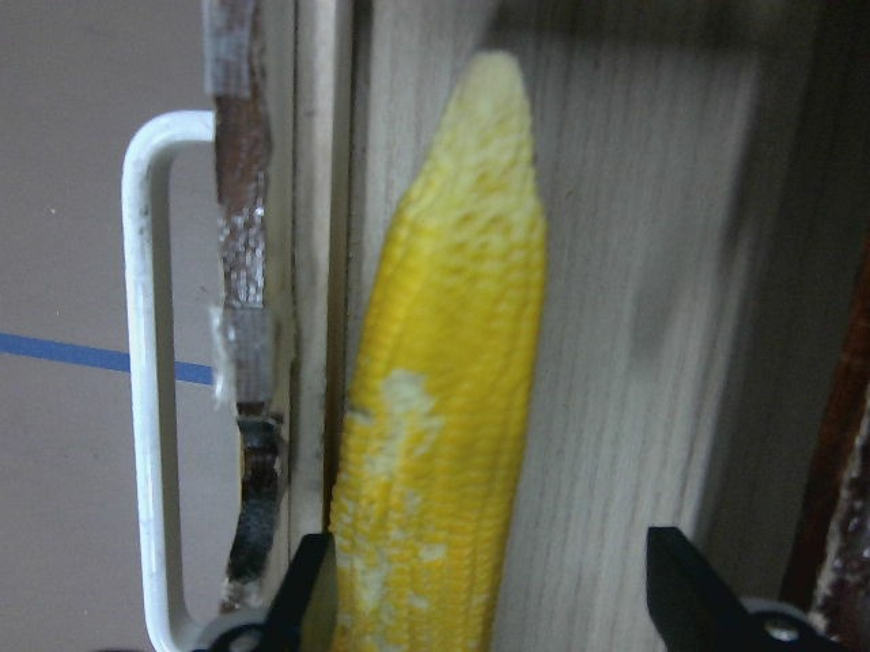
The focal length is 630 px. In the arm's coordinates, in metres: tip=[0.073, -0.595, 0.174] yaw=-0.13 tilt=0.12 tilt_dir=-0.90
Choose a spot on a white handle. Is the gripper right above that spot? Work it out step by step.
White handle: pixel (173, 632)
Going straight down, the gripper lands at: (480, 530)
Offset right in the picture: about -0.097 m
Offset up in the picture: about -0.046 m
Picture right, in the arm's axes = (cos(yaw), sin(yaw)) = (cos(-0.13), sin(-0.13)) = (0.992, -0.130)
Picture up, in the arm's axes = (-sin(yaw), cos(yaw)) = (0.130, 0.992)
Move = offset right * picture right + offset up * picture up = -0.097 * (0.992, -0.130) + (-0.046) * (0.130, 0.992) = (-0.102, -0.033) m
Goal = tip + move = (0.073, -0.595) + (-0.102, -0.033) = (-0.029, -0.628) m
Distance to move = sqrt((-0.102)^2 + (-0.033)^2) = 0.107 m
Lined up (within 0.02 m)? 0.107 >= 0.02, so no
